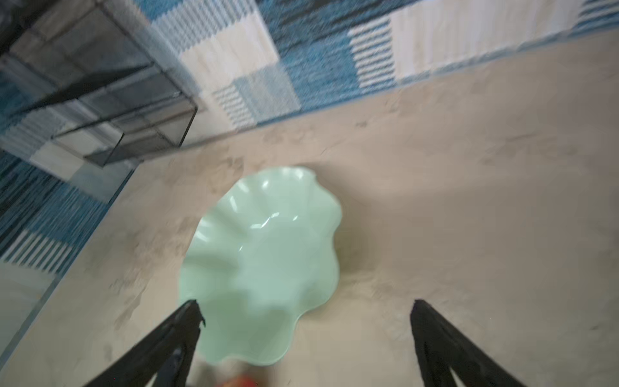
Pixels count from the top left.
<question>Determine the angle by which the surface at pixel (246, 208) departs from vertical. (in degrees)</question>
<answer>37</answer>
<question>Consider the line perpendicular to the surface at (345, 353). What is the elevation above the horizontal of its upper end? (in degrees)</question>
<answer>90</answer>
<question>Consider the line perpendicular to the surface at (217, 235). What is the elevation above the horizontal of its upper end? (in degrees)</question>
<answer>36</answer>
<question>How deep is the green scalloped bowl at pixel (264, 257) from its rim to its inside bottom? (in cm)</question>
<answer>6</answer>
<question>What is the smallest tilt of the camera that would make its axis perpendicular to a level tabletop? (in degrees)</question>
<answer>41</answer>
